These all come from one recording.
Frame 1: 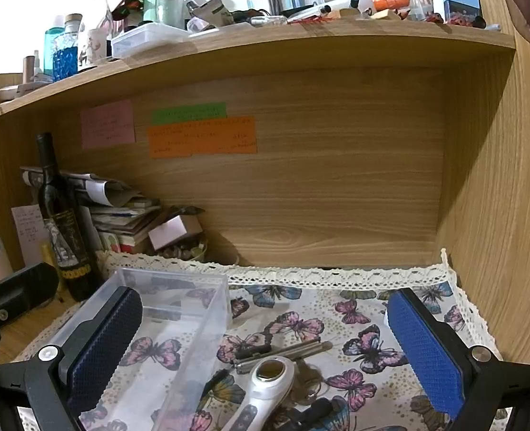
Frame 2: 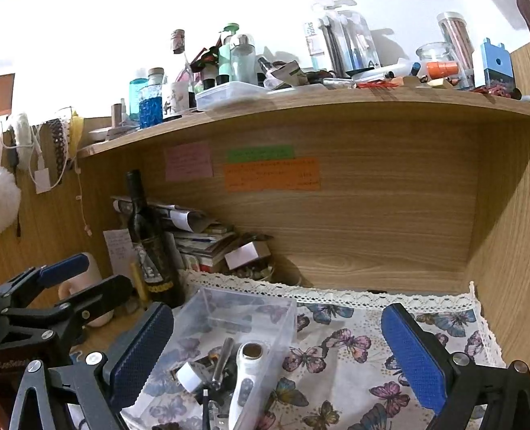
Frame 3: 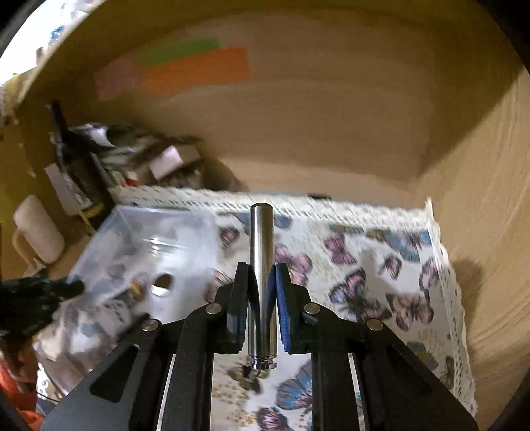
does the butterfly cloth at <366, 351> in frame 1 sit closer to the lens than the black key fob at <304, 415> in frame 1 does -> No
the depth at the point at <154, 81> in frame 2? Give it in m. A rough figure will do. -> 0.35
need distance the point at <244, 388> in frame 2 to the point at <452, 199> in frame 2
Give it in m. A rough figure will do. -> 0.47
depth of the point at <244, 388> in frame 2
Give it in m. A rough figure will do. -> 0.25
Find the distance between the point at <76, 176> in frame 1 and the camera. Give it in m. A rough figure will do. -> 0.41
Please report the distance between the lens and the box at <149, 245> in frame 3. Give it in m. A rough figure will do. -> 0.29
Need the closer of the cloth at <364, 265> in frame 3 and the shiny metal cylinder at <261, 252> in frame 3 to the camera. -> shiny metal cylinder
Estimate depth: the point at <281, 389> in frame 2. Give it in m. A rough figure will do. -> 0.26
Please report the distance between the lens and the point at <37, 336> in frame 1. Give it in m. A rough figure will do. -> 0.33
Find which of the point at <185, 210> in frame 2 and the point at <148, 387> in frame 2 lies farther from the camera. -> point at <185, 210> in frame 2
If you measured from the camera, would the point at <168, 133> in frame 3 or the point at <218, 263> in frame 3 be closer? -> point at <218, 263> in frame 3
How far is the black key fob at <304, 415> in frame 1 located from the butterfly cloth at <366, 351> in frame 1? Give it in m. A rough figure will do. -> 0.12
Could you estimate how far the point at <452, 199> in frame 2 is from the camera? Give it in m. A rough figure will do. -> 0.37
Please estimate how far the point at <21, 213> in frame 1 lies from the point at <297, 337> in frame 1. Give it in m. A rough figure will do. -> 0.53
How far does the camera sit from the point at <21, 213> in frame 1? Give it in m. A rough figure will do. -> 0.42
